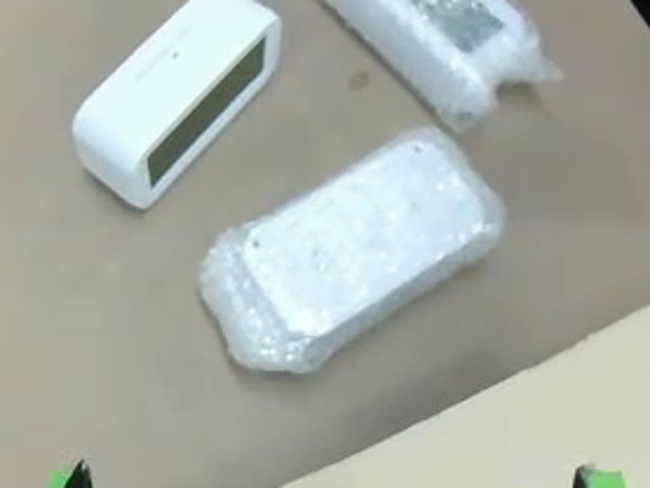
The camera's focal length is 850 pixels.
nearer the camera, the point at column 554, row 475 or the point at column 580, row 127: point at column 554, row 475
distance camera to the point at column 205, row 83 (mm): 464
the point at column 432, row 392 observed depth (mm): 488
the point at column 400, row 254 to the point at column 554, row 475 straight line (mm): 153
